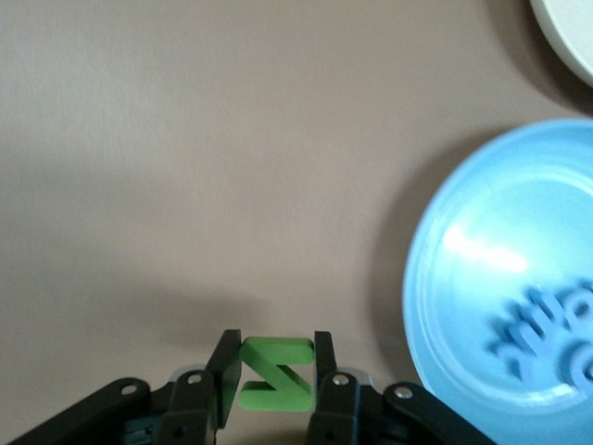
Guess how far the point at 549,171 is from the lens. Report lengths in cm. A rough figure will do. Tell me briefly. Along the camera's viewing axis, the point at 549,171 is 21 cm out.
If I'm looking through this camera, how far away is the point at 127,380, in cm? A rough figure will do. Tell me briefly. The z-distance from the camera to the point at 127,380 is 11 cm.
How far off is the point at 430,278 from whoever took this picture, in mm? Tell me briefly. Along the camera's viewing axis, the point at 430,278 is 208 mm out.
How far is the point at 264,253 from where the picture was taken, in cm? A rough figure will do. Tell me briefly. The distance from the camera to the point at 264,253 is 21 cm.
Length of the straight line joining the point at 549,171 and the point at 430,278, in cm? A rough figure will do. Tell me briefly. The Euclidean distance from the point at 549,171 to the point at 430,278 measures 10 cm.
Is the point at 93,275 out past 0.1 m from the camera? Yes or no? yes
